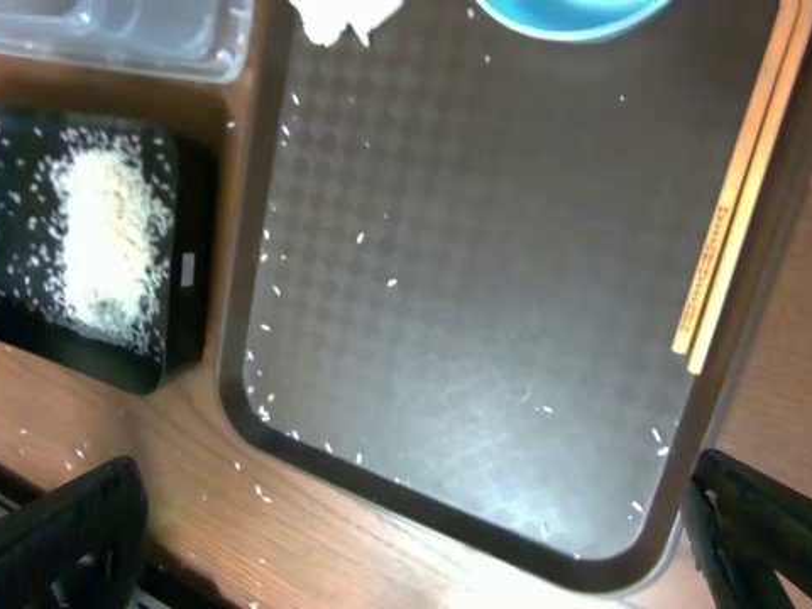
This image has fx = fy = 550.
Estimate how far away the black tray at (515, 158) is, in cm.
31.8
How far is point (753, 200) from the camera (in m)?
0.251
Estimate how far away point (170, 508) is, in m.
0.442
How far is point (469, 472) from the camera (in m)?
0.329
